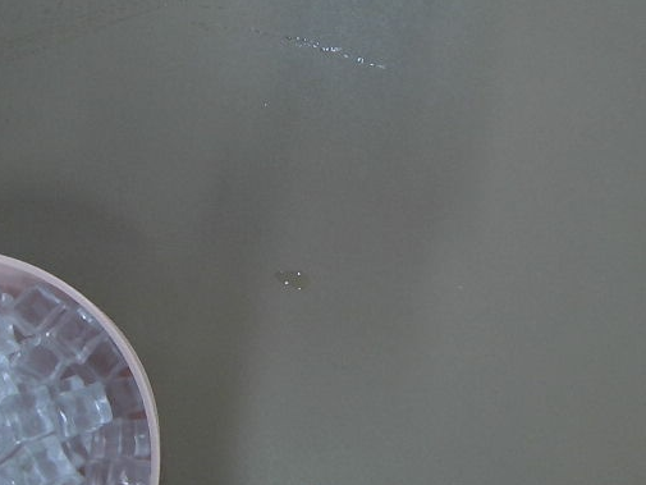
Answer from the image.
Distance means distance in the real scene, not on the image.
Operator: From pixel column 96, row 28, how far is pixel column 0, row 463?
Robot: About 26.9 centimeters.
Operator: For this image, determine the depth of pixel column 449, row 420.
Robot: I'd estimate 37.7 centimeters.
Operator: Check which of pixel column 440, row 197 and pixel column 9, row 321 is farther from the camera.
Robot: Pixel column 440, row 197 is the farther one.
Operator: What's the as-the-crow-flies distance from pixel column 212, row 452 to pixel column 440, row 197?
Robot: Roughly 21.8 centimeters.
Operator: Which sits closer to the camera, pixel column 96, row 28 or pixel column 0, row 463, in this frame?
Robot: Going with pixel column 0, row 463.
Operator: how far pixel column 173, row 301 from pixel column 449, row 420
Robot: About 19.2 centimeters, straight-line.
